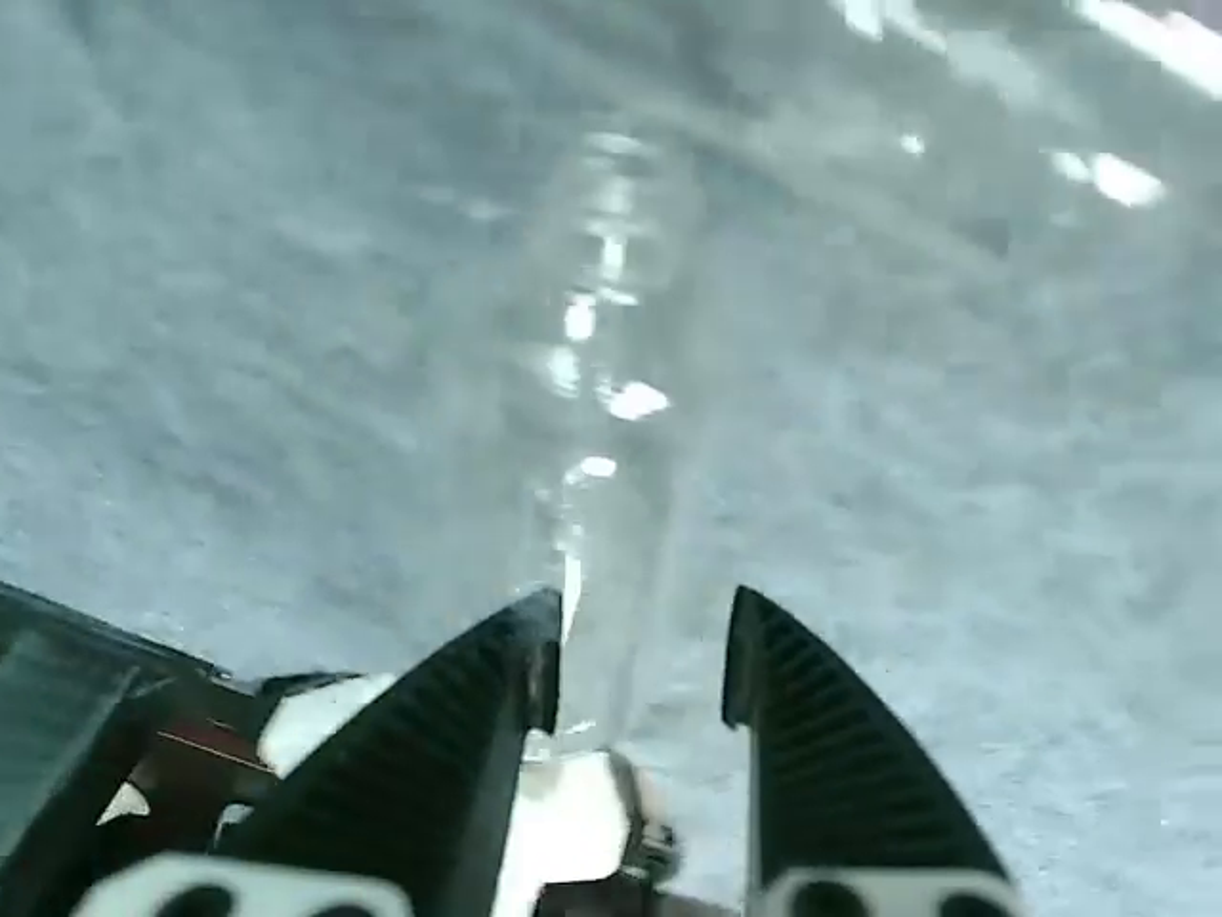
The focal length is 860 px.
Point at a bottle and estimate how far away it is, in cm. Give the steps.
Position in the image: (596, 386)
Edges: (511, 440), (681, 444)
Span in the image = sqrt((681 - 511)^2 + (444 - 440)^2) = 170 px
Actual span: about 3.1 cm
Depth = focal length * actual span / span in the image = 860 * 3.1 / 170 = 15.7 cm
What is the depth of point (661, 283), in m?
0.13
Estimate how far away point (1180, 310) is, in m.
0.11
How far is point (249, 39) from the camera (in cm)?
11.4
